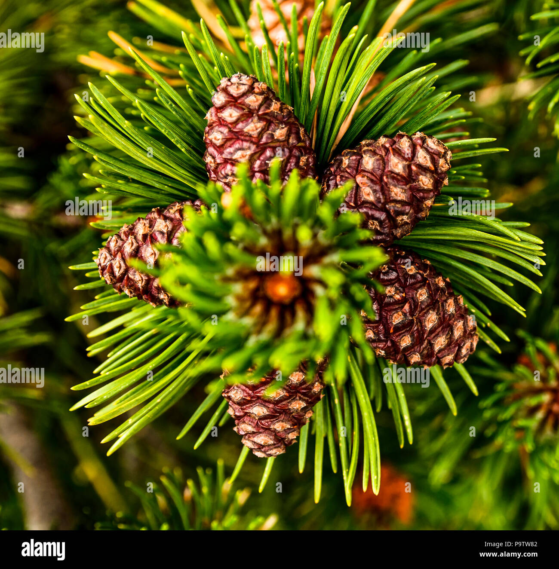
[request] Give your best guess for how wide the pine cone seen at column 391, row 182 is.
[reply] 2.8 centimetres
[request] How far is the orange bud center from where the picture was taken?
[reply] 16.3 centimetres
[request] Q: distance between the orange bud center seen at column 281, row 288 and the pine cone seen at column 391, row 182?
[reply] 4.6 centimetres
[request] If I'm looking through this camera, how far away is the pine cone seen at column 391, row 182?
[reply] 17.9 centimetres
